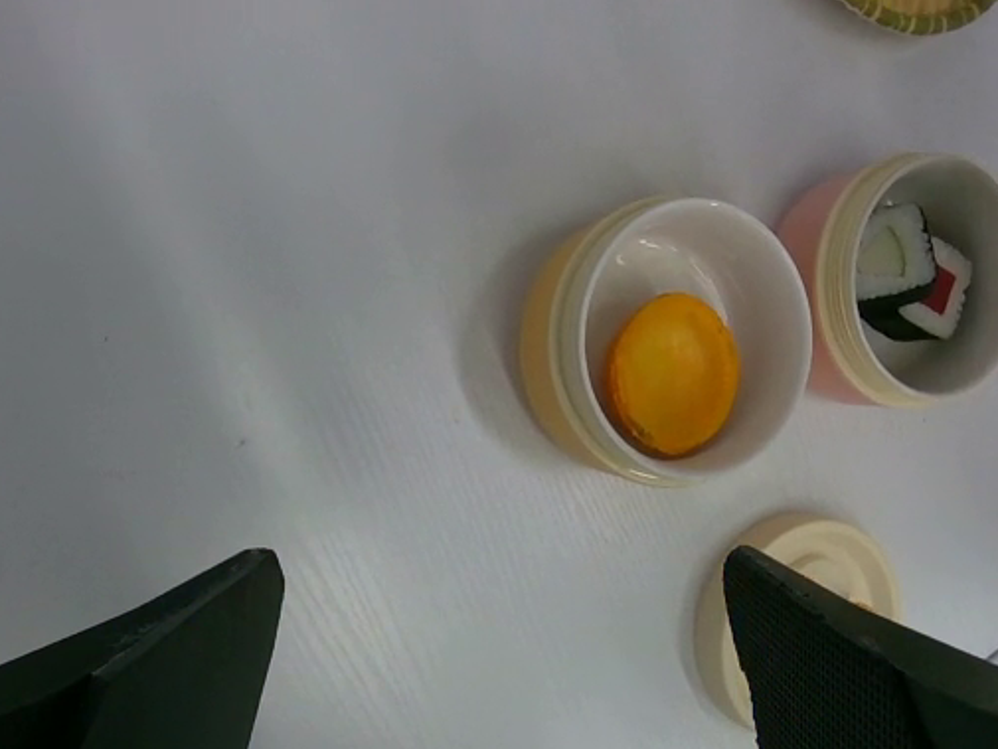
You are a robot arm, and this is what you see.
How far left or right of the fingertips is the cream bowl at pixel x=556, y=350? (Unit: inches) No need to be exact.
About 1 in to the right.

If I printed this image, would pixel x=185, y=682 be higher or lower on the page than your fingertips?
In the image, pixel x=185, y=682 appears lower than the fingertips.

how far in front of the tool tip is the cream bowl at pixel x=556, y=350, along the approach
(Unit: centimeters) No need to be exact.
14 cm from the fingertips.

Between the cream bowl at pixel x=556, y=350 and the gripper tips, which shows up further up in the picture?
In the picture, the cream bowl at pixel x=556, y=350 appears further up.

